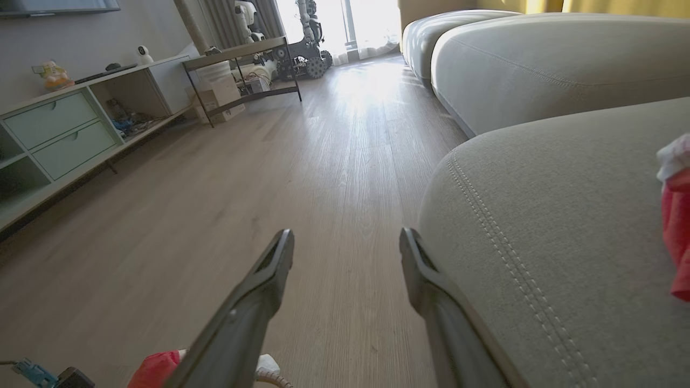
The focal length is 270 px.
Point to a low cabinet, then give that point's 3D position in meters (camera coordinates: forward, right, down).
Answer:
(54, 129), at (1.166, -1.320, -0.294)

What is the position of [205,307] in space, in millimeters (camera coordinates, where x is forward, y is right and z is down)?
(629, -327, 271)

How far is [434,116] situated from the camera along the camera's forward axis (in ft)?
4.263

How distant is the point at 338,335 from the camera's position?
509 millimetres

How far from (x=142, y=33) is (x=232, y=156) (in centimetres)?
163.1

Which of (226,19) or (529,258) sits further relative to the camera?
(226,19)

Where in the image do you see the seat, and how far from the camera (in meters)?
(565, 215), 0.192 meters

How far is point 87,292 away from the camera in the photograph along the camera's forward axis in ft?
2.514

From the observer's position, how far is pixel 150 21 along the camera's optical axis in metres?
2.173

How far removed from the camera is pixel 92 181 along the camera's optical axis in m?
1.596

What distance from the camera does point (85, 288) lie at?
0.785 m

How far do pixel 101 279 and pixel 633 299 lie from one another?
1139mm

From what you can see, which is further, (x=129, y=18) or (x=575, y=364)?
(x=129, y=18)

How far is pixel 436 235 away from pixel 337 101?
1.738m

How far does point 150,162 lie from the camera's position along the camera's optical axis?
5.425 ft

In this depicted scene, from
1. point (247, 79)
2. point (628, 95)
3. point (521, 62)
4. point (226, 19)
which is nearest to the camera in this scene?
point (628, 95)

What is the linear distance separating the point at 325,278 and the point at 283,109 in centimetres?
169.2

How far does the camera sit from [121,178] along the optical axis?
5.020ft

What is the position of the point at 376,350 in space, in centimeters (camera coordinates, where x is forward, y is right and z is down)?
(47.3, 5.8, 27.9)
